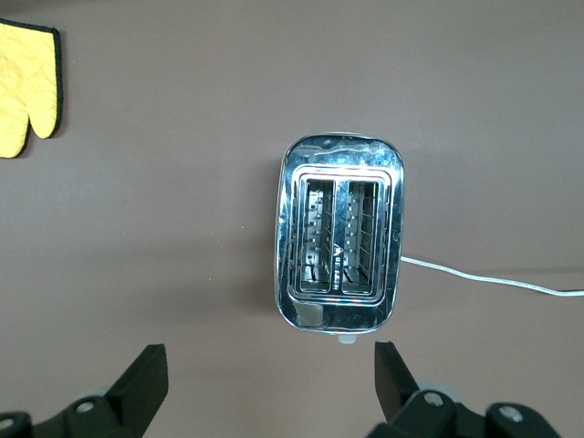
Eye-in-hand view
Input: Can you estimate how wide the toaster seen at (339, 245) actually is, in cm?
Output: roughly 15.1 cm
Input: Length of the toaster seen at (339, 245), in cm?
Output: roughly 24.3 cm
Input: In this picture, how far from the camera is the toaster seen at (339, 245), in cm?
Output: roughly 43.5 cm
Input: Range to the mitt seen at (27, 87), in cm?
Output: roughly 58.4 cm
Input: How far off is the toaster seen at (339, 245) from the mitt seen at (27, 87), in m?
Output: roughly 0.581 m
